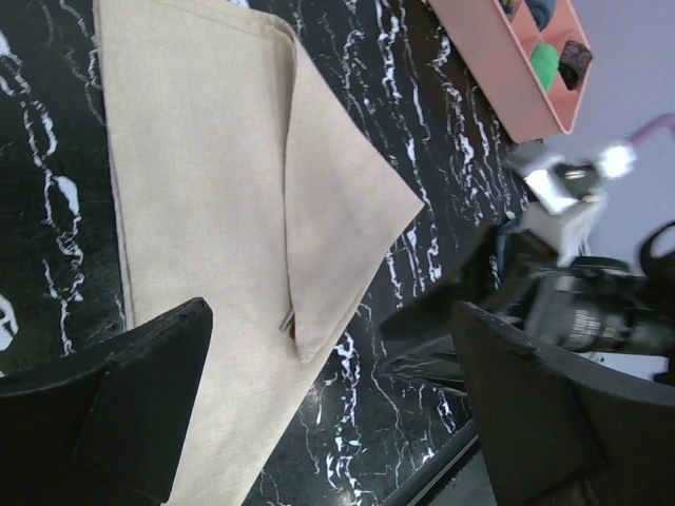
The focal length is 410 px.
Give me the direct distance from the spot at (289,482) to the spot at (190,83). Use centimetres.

I get 35.3 centimetres.

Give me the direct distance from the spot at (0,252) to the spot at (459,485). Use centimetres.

I get 52.8 centimetres.

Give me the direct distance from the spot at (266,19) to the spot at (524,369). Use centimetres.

I get 40.6 centimetres.

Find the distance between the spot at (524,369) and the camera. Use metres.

The depth is 0.094 metres.

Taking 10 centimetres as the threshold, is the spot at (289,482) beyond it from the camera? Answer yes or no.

Yes

